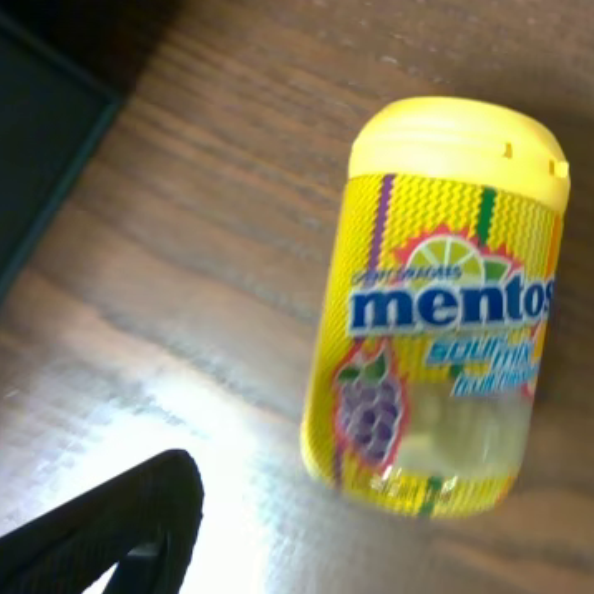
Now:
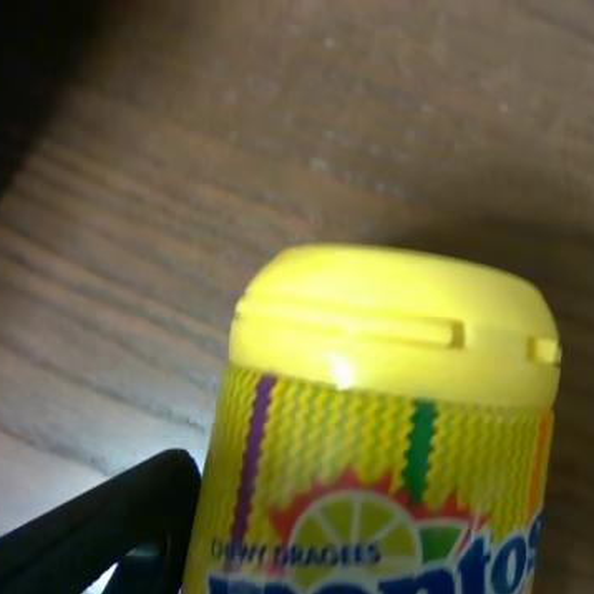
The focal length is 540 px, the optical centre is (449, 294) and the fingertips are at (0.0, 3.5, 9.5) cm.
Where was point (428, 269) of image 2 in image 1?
[489, 109]
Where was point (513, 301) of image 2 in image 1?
[541, 136]
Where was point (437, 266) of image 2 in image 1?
[494, 108]
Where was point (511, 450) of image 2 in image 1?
[538, 226]
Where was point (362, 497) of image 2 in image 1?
[451, 239]
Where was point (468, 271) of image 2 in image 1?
[514, 114]
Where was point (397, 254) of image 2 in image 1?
[468, 100]
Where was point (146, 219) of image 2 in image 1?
[256, 97]
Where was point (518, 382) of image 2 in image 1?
[544, 186]
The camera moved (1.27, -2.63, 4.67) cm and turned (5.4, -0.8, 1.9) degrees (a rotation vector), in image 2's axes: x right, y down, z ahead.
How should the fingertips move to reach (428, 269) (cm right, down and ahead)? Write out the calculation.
In image 1: (489, 109)
Lens distortion: small
Without the rotation = (489, 109) rotated by (-5.4, 0.8, -1.9) degrees = (490, 163)
Parallax in y = 163 - 269 = -106 px
Pixels from centre = 163 - 294 = -131 px
Depth = (focal length * move down - pixels from centre * move ahead) / parallax = (540 * (-2.63) - (-131) * 4.67) / (-106) = (-1420.2 - (-611.77)) / (-106) = -808.43 / (-106) = 7.6 cm
Right of the camera = (x - centre x) * depth / focal length = (428 - 449) * 7.6 / 540 = -0.3 cm
Down from the camera = (y - centre y) * depth / focal length = (269 - 294) * 7.6 / 540 = -0.4 cm
Offset = (right, down, depth) - fingertips = (-0.3, -0.4, 7.6) - (0.0, 3.5, 9.5) = (-0.3, -3.9, -1.9) cm
If I closed now, would that point be between the fingertips? no
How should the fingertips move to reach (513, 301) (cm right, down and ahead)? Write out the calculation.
In image 1: (541, 136)
Lens distortion: small
Without the rotation = (541, 136) rotated by (-5.4, 0.8, -1.9) degrees = (542, 187)
Parallax in y = 187 - 301 = -114 px
Pixels from centre = 187 - 294 = -107 px
Depth = (focal length * move down - pixels from centre * move ahead) / parallax = (540 * (-2.63) - (-107) * 4.67) / (-114) = (-1420.2 - (-499.69)) / (-114) = -920.51 / (-114) = 8.1 cm
Right of the camera = (x - centre x) * depth / focal length = (513 - 449) * 8.1 / 540 = 1.0 cm
Down from the camera = (y - centre y) * depth / focal length = (301 - 294) * 8.1 / 540 = 0.1 cm
Offset = (right, down, depth) - fingertips = (1.0, 0.1, 8.1) - (0.0, 3.5, 9.5) = (1.0, -3.4, -1.4) cm
If I closed now, would that point be between the fingertips? no
